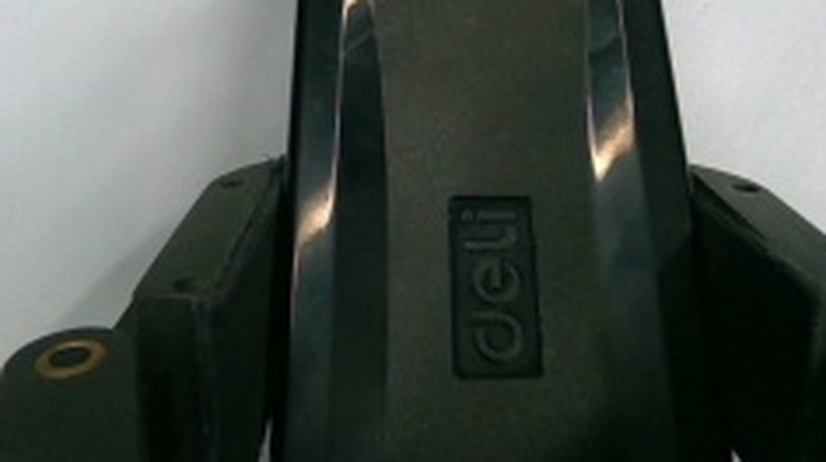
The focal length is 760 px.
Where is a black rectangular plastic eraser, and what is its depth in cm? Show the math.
Pixel: (484, 208)
Endpoints: (288, 229), (687, 229)
Size in the image = 687 − 288 = 399 px
Actual size ≈ 4.4 cm
Depth = focal length × actual size ÷ size in the image = 760 × 4.4 ÷ 399 = 8.4 cm
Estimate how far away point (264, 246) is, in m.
0.080
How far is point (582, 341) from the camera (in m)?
0.079
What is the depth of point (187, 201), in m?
0.126
